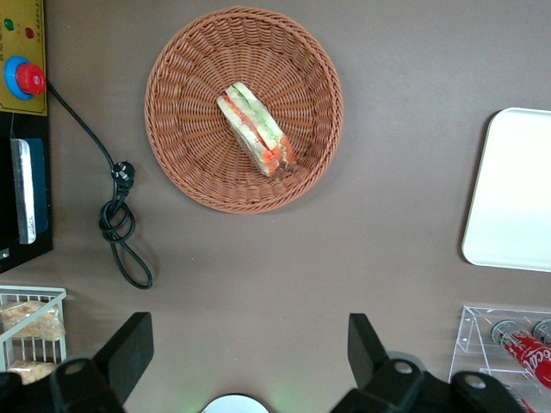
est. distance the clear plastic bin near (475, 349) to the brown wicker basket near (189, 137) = 25 inches
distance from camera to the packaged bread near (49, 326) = 23 inches
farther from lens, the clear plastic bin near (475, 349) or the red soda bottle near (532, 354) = the clear plastic bin
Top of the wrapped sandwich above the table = 5 inches
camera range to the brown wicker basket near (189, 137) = 21 inches
